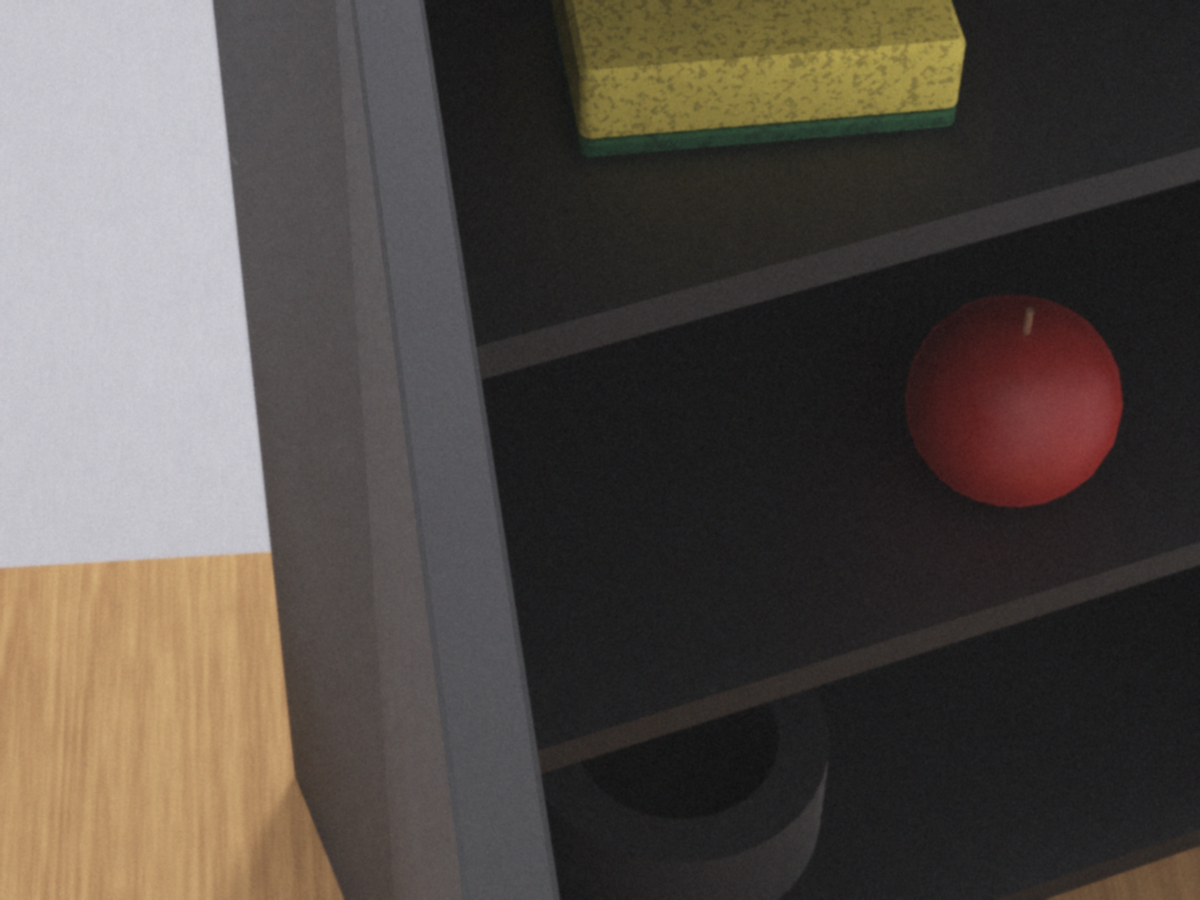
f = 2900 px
Question: camera-to-point (155, 461) minus camera-to-point (1057, 642) in centimeters? Reply in plain English.
Answer: The depth of point (155, 461) minus the depth of point (1057, 642) comes out to 106.1 cm.

Question: Could you check if point (1162, 630) is closer to the camera than 240 cm?
Answer: Yep.

Question: need distance point (226, 597) to point (1052, 630)
I need it in centimeters. Reply in plain English.
Answer: The vector from point (226, 597) to point (1052, 630) has a length of 33.8 cm.

Question: What's the z-distance of point (226, 597) from the camera in centimeters? Reply in plain English.
Answer: The camera's distance to point (226, 597) comes out to 119.5 cm.

